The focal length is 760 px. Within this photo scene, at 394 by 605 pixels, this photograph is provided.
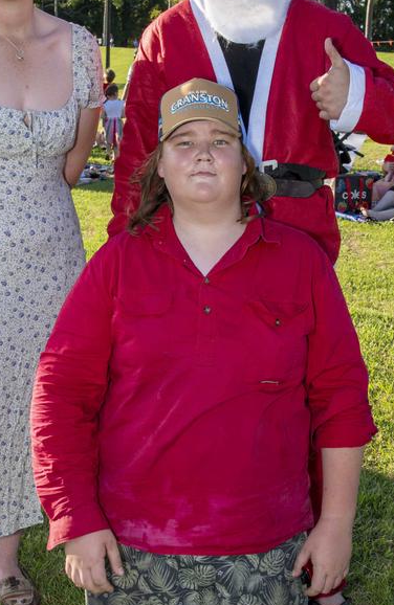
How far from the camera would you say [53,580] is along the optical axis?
269cm

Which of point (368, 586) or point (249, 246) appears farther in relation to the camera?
point (368, 586)

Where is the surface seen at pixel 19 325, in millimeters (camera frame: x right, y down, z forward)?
(-559, 70, 2389)

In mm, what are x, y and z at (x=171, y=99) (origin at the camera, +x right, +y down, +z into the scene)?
(-69, -545, 2024)

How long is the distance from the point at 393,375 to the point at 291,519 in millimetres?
2514

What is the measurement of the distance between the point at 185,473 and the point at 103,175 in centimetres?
1066

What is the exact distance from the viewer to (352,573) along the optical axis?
2769 millimetres

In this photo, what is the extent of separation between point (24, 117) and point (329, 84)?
2.93 feet

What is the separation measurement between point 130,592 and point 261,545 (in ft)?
1.25

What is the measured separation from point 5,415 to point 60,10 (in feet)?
208

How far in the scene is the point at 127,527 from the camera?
2069 millimetres

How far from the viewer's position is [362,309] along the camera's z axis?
5660 millimetres

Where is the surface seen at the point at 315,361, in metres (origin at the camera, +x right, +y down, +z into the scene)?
(0.32, 0.16, 2.07)

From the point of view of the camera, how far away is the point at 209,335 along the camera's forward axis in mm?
1948

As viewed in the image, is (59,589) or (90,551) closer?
(90,551)

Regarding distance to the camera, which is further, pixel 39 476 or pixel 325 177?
pixel 325 177

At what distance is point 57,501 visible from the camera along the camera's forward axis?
1.97 m

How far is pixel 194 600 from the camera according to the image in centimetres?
210

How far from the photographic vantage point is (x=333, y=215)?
2456 mm

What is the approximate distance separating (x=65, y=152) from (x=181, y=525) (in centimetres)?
119

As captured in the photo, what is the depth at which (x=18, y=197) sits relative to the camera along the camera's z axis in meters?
2.29
